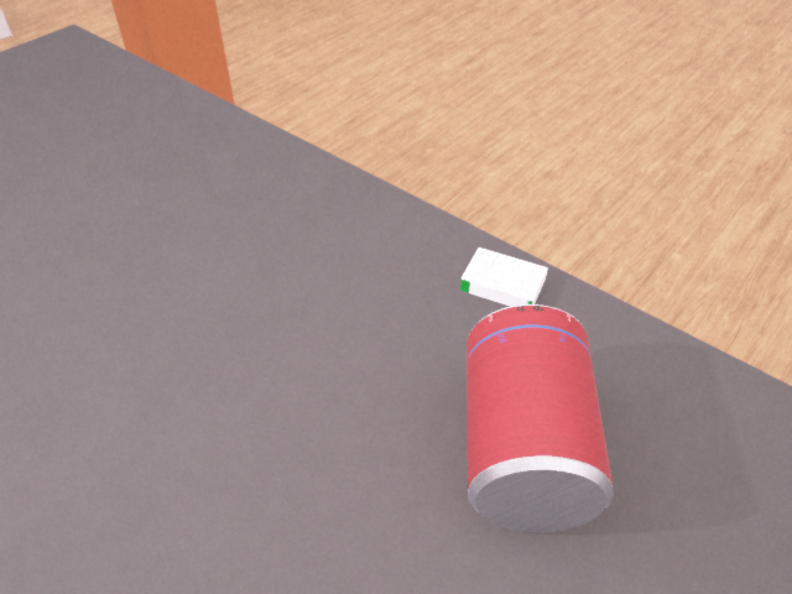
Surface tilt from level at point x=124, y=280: 0°
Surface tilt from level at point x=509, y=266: 0°
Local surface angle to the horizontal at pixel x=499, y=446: 39°
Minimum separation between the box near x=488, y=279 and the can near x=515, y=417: 0.059 m
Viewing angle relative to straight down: 44°
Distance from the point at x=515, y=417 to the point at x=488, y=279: 0.170 m
